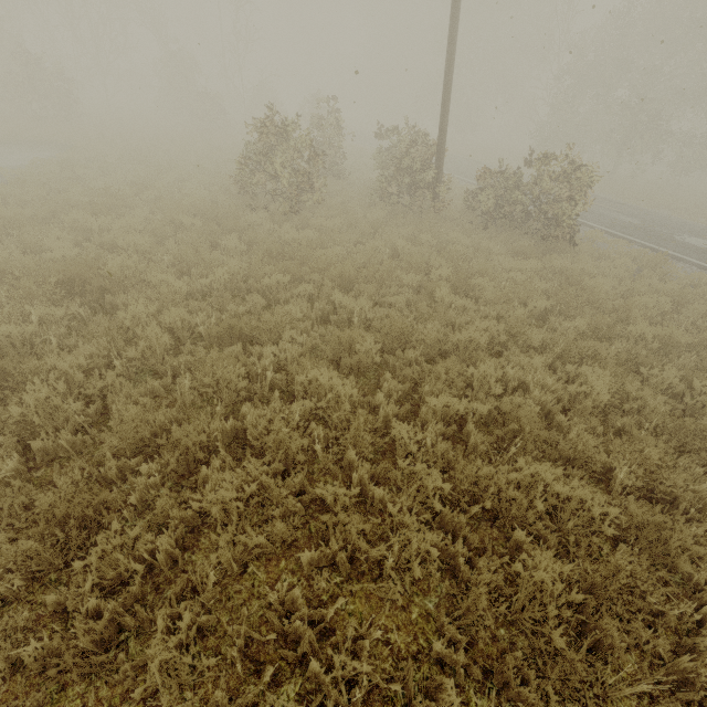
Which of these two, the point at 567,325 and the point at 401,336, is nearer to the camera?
the point at 401,336

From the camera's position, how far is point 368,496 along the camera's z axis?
3.91m

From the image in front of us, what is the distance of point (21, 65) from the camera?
19391 mm

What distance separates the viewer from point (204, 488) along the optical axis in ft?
12.2

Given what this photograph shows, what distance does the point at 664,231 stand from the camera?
14.2 metres

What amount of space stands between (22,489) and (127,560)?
4.92 feet

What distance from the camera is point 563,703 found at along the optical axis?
2.64m

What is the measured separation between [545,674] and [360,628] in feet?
4.78

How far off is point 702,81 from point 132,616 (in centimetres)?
3488

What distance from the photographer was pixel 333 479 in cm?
410

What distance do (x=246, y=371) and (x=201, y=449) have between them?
4.15 ft

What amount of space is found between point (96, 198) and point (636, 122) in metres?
29.9

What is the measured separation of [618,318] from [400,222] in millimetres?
6598

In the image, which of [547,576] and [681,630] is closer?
[547,576]

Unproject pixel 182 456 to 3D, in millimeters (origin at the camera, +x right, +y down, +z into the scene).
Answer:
(-1819, 1101, 3768)

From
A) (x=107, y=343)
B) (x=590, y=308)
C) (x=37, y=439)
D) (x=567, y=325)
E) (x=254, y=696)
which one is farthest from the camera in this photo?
(x=590, y=308)

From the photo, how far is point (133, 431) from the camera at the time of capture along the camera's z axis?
3.87 metres

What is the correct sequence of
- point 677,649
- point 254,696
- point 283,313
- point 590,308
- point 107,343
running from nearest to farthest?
point 254,696, point 677,649, point 107,343, point 283,313, point 590,308

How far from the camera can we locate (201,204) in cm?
1027

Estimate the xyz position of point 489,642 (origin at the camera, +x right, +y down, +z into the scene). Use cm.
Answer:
(107, 226, 276)

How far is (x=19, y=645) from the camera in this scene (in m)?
2.54

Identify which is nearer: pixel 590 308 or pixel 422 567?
pixel 422 567

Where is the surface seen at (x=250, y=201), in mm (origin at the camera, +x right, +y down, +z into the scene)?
(-3292, -4841, 11266)
